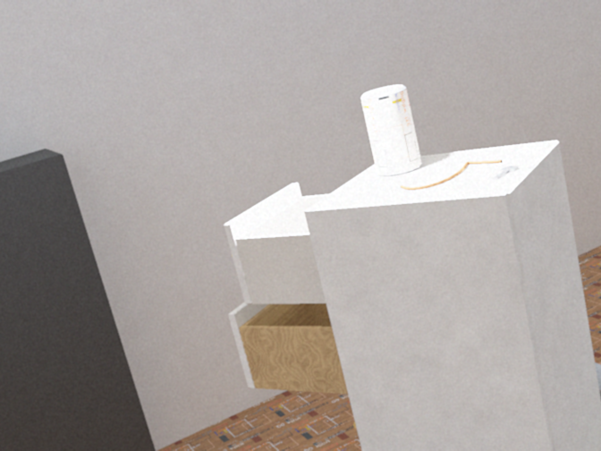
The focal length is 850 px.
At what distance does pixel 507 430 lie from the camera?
3.692ft

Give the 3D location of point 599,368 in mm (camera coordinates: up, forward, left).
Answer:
(-298, 1799, -625)

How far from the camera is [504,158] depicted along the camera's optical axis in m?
1.185

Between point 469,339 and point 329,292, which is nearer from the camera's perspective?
point 469,339

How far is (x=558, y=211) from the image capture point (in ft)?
3.878

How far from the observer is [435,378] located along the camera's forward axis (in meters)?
1.154

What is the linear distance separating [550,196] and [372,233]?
24.8 centimetres

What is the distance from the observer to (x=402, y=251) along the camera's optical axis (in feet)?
3.645

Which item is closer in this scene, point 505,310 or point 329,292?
point 505,310

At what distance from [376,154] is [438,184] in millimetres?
142

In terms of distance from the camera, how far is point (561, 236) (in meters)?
1.185

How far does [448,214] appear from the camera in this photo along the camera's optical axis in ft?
3.477

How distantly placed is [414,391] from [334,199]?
0.286m

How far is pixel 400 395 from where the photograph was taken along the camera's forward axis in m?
1.193

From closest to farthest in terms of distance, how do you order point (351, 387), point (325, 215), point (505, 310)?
1. point (505, 310)
2. point (325, 215)
3. point (351, 387)

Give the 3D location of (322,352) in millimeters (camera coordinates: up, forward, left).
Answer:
(-188, 1266, -33)

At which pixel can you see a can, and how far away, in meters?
(391,131), 1.217 meters

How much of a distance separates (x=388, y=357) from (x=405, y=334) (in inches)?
1.94
